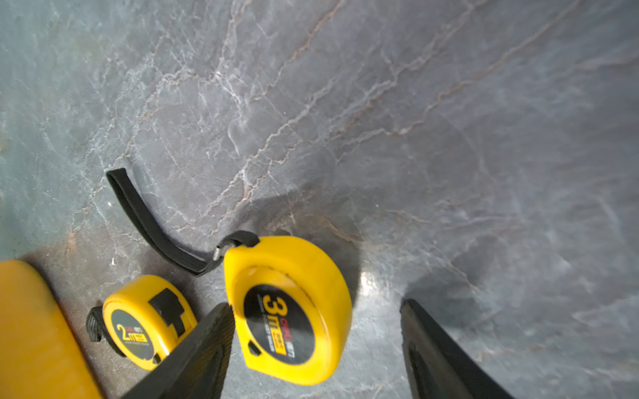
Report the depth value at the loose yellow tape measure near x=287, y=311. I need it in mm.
The depth is 88 mm.
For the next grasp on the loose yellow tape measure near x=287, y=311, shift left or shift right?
It's left for the loose yellow tape measure near x=287, y=311.
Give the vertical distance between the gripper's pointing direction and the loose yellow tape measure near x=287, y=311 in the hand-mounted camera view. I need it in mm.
Approximately 9 mm up.
